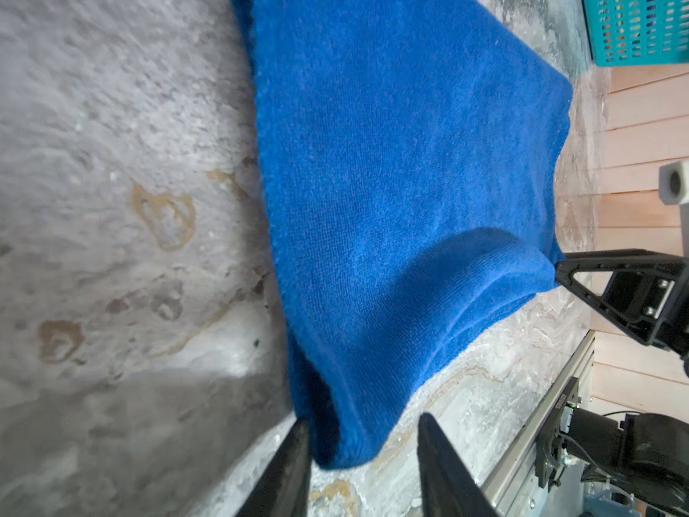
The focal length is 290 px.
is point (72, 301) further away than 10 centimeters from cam No
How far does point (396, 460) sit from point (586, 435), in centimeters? It's about 38.3 centimeters.
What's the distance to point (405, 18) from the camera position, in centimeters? 11.6 centimeters, roughly.
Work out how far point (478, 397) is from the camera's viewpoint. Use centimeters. About 21.5 centimeters from the camera.
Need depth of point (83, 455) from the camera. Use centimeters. The depth is 7.1 centimeters.
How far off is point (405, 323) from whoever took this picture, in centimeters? It's roughly 11.9 centimeters from the lens.
